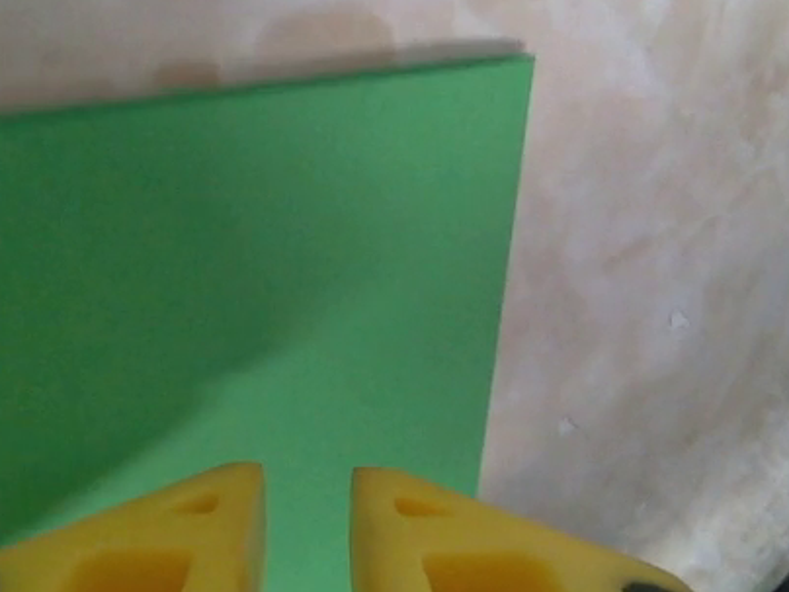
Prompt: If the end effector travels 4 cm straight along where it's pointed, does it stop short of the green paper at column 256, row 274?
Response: No.

